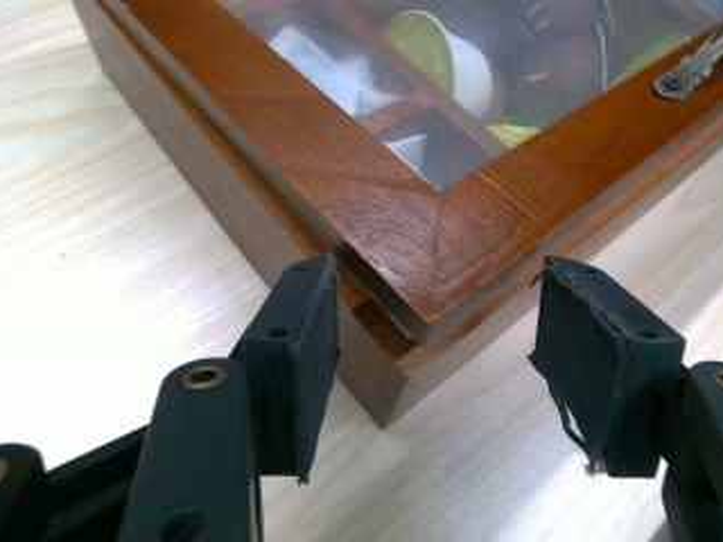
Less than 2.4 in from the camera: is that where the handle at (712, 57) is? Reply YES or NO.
NO
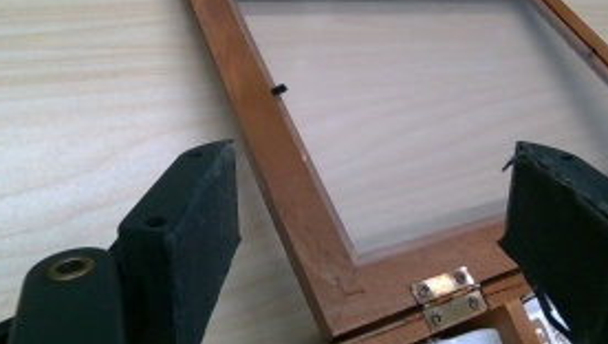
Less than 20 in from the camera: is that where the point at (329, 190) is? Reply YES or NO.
YES
